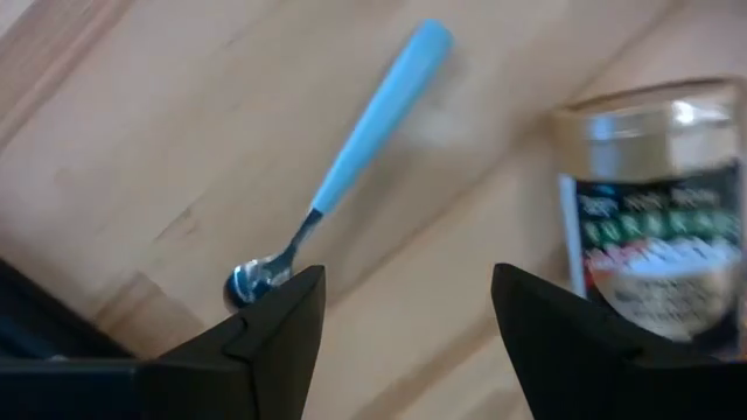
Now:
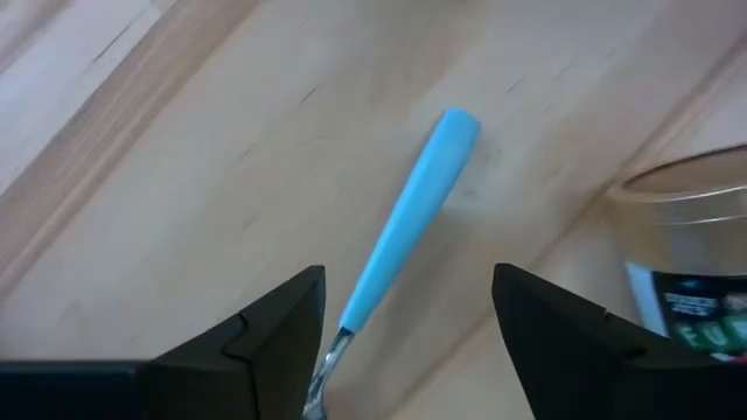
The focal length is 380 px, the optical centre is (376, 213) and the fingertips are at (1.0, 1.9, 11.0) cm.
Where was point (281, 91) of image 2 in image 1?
out of view
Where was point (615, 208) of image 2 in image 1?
[555, 126]
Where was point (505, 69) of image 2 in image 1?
out of view
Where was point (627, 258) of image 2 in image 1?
[559, 170]
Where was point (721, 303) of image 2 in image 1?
[622, 206]
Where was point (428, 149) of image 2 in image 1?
[403, 56]
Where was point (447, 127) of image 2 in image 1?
[422, 37]
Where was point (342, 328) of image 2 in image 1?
[313, 209]
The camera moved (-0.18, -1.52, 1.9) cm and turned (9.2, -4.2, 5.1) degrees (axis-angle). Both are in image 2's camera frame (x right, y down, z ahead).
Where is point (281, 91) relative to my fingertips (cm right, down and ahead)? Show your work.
Same point in image 1: out of view, so can't triangulate
Depth: about 13.7 cm
Right of the camera = (x - centre x) * depth / focal length = (281 - 376) * 13.7 / 380 = -3.4 cm
Down from the camera = (y - centre y) * depth / focal length = (91 - 213) * 13.7 / 380 = -4.4 cm
From the fingertips = (right, down, depth) - fingertips = (-3.4, -4.4, 13.7) - (1.0, 1.9, 11.0) = (-4.4, -6.3, 2.7) cm
Would the fingertips close on that exact spot? no
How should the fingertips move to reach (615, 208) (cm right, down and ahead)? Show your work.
Same point in image 1: (555, 126)
Lens distortion: small
With the camera's turn undone = (555, 126) rotated by (-9.2, 4.2, -5.1) degrees = (579, 170)
Parallax in y = 170 - 208 = -38 px
Pixels from centre = 170 - 213 = -43 px
Depth = (focal length * move down - pixels from centre * move ahead) / parallax = (380 * (-1.52) - (-43) * 1.9) / (-38) = (-577.6 - (-81.7)) / (-38) = -495.9 / (-38) = 13.0 cm
Right of the camera = (x - centre x) * depth / focal length = (615 - 376) * 13.0 / 380 = 8.2 cm
Down from the camera = (y - centre y) * depth / focal length = (208 - 213) * 13.0 / 380 = -0.2 cm
From the fingertips = (right, down, depth) - fingertips = (8.2, -0.2, 13.0) - (1.0, 1.9, 11.0) = (7.2, -2.1, 2.0) cm
Would the fingertips close on that exact spot? no
